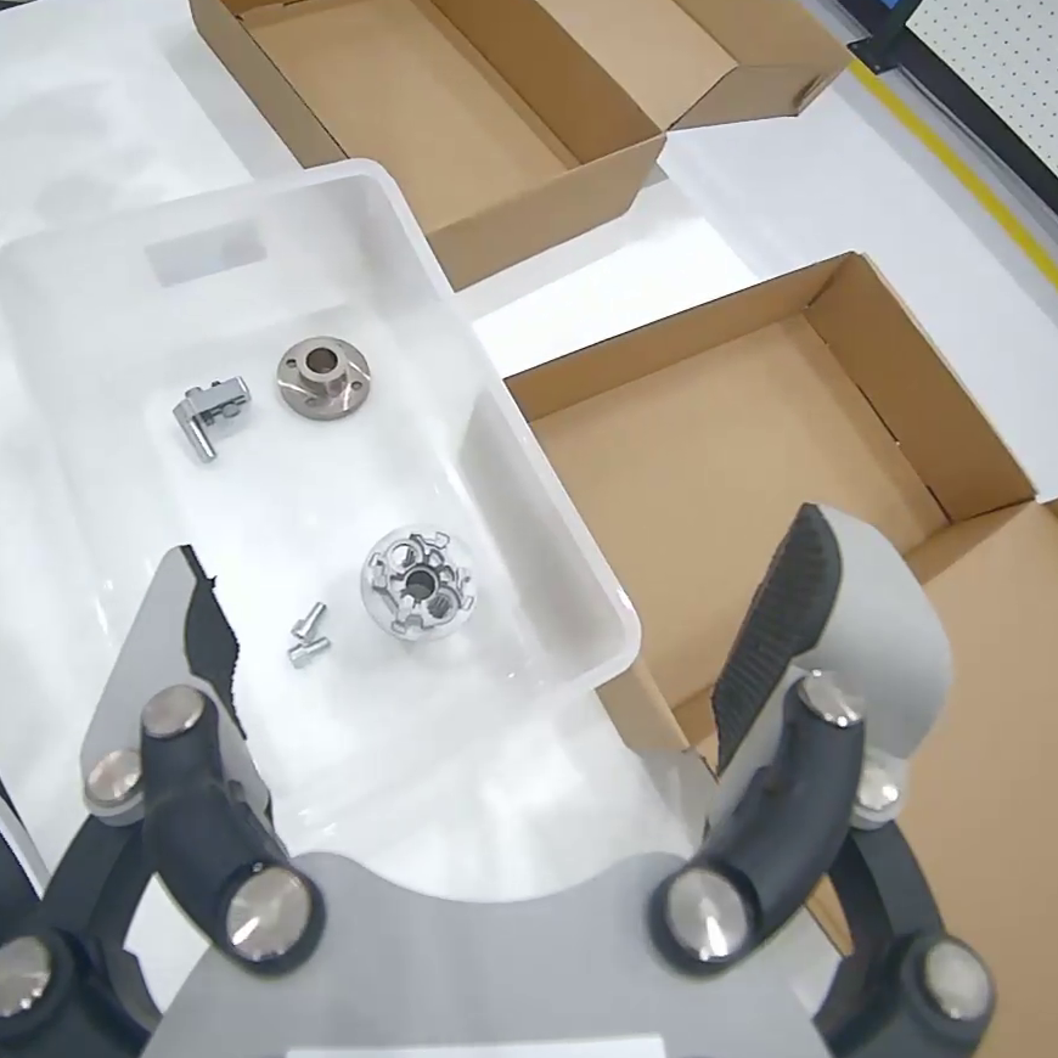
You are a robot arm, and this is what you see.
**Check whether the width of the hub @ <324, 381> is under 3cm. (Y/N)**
N

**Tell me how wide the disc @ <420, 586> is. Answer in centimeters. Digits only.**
5.5

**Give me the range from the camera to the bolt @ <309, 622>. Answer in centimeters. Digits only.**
31.7

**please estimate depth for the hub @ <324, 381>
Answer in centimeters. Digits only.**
34.7

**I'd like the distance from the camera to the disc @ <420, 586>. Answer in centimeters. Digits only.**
30.2

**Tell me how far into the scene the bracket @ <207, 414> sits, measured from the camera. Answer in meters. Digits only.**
0.337

